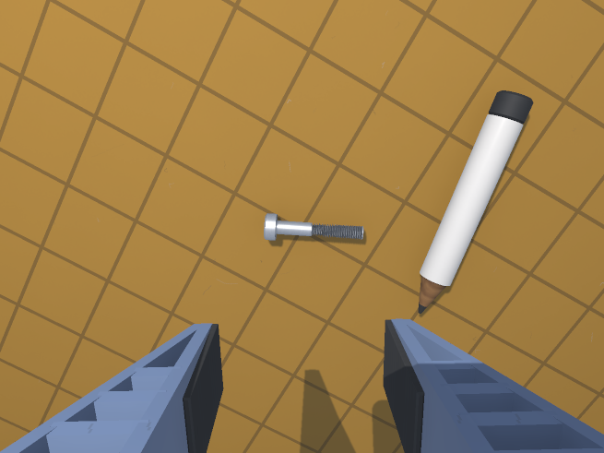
Tell me the distance from the camera to the marker at pixel 472,193. In mm, please. A rough figure will do.
Around 170 millimetres
Tell me the distance from the camera to the bolt at pixel 307,229. In mm, please. A rough figure will do.
Around 180 millimetres
Tell me the distance from the camera to the spot at pixel 247,341. In mm, please. A rough figure will do.
Around 204 millimetres
Tell me the distance from the camera to the spot at pixel 297,149. In mm, please. A rough figure will do.
Around 181 millimetres
